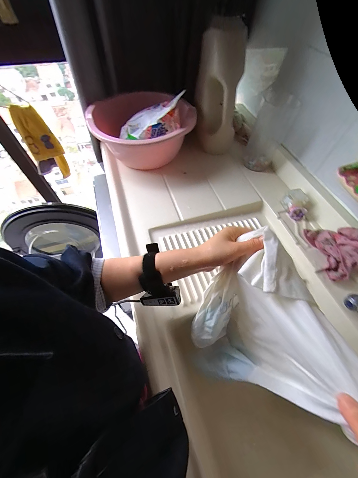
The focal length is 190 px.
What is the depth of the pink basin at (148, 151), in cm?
67.1
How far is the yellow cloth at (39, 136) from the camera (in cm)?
77.5
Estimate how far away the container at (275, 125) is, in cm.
61.4
